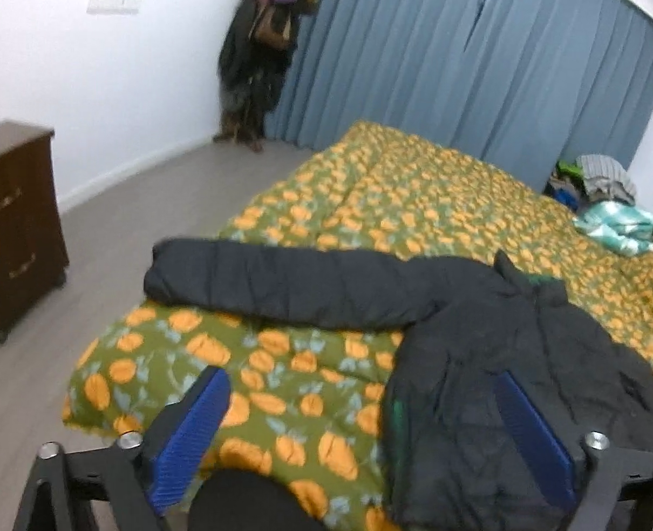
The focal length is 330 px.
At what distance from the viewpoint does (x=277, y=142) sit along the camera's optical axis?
2.813 metres

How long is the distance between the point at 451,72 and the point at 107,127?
2.324 m

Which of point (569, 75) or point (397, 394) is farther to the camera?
point (569, 75)

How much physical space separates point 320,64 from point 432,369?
2610 mm

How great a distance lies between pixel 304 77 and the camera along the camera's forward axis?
2400mm

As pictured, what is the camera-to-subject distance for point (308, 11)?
6.009 feet

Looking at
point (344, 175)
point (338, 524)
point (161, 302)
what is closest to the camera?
point (338, 524)

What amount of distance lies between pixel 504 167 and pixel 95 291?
8.819ft

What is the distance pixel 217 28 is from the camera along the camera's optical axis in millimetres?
1780

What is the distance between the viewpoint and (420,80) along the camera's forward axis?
2.163 m

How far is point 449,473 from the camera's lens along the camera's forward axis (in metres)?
0.252

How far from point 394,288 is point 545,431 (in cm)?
44.9

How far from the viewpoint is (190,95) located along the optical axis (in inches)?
77.54

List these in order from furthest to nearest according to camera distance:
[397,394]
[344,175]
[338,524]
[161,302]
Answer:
[344,175]
[161,302]
[397,394]
[338,524]

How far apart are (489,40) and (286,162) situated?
1836 mm

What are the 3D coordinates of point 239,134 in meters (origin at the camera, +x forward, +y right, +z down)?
(2.503, -0.726, -1.059)

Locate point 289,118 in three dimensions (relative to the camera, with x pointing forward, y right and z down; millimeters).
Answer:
(2624, -335, -1249)

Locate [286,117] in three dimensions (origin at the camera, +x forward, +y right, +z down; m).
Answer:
(2.625, -0.363, -1.255)

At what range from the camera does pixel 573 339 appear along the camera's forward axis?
51.6 centimetres

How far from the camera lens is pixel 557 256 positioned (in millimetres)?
941

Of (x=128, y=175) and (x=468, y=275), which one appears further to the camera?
(x=128, y=175)

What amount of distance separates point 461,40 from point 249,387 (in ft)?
8.534

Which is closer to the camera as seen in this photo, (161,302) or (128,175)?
(161,302)
